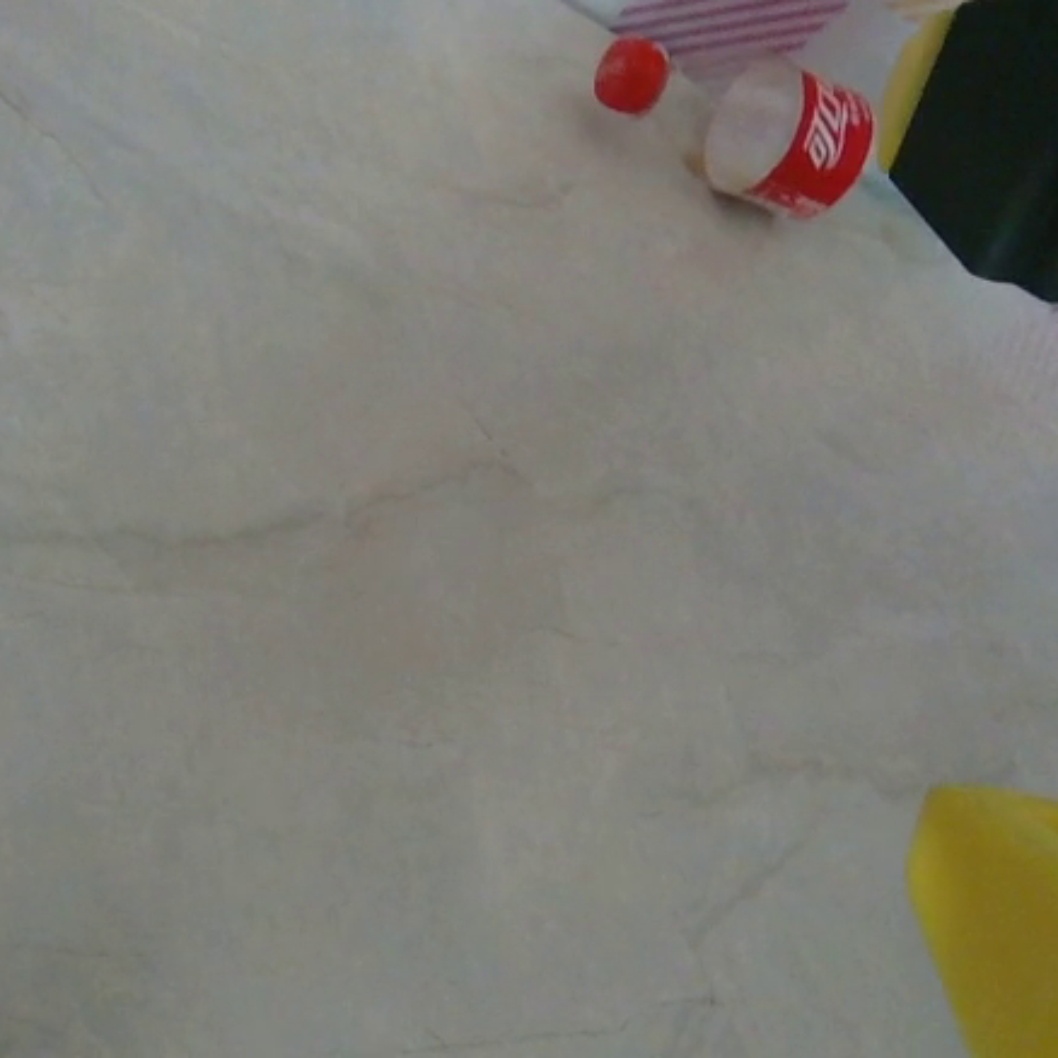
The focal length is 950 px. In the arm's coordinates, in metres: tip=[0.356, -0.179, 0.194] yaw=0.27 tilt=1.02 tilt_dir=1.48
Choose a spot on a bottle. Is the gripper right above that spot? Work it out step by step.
Bottle: pixel (783, 134)
Where the gripper would land: (81, 912)
Gap right in the picture: about 0.240 m
Gap up in the picture: about 0.315 m
Picture right, in the arm's axes = (cos(yaw), sin(yaw)) = (cos(0.27), sin(0.27)) = (0.964, 0.267)
Picture up, in the arm's axes = (-sin(yaw), cos(yaw)) = (-0.267, 0.964)
Move = gap right * picture right + gap up * picture up = 0.240 * (0.964, 0.267) + 0.315 * (-0.267, 0.964) = (0.147, 0.368) m
Goal = tip + move = (0.356, -0.179) + (0.147, 0.368) = (0.503, 0.189) m
Distance to move = sqrt(0.147^2 + 0.368^2) = 0.396 m
Lined up (within 0.02 m)? 0.396 >= 0.02, so no
